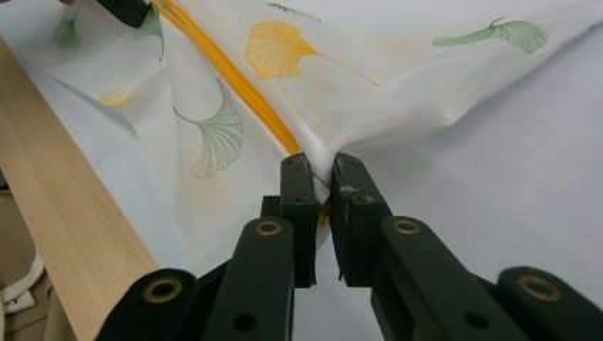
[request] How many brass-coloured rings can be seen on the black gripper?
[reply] Four rings
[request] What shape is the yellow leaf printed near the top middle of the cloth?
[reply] It is shaped like a fan.
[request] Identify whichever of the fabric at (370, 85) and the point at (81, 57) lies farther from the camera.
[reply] the point at (81, 57)
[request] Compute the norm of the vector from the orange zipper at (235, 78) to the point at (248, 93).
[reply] 1.3cm
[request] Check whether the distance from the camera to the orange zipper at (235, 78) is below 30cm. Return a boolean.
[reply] true
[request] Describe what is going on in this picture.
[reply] A black gripper is pinching a white, leaf-patterned piece of mesh cloth with an orange strip along it, over a white surface.
